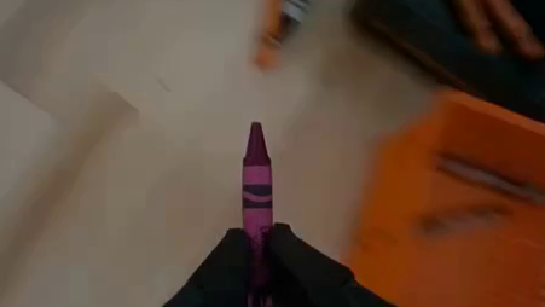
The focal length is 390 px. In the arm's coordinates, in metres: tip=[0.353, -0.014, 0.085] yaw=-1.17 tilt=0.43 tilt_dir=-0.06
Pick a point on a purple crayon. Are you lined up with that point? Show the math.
Purple crayon: at (256, 163)
Where the gripper would land: (211, 222)
Gap right in the picture ≈ -0.005 m, after correcting for the viewing angle (in raw pixels, the point is right of the landing spot)
Gap up in the picture ≈ 0.023 m
Picture right, in the arm's axes = (cos(yaw), sin(yaw)) = (cos(-1.17), sin(-1.17)) = (0.390, -0.921)
Picture up, in the arm's axes = (-sin(yaw), cos(yaw)) = (0.921, 0.390)
Move = gap right × picture right + gap up × picture up = -0.005 × (0.390, -0.921) + 0.023 × (0.921, 0.390) = (0.019, 0.014) m
Target = tip + move = (0.353, -0.014) + (0.019, 0.014) = (0.372, 0.000) m
Distance to move = √(0.019² + 0.014²) = 0.024 m
Lined up (within 0.02 m)? 0.024 ≥ 0.02, so no
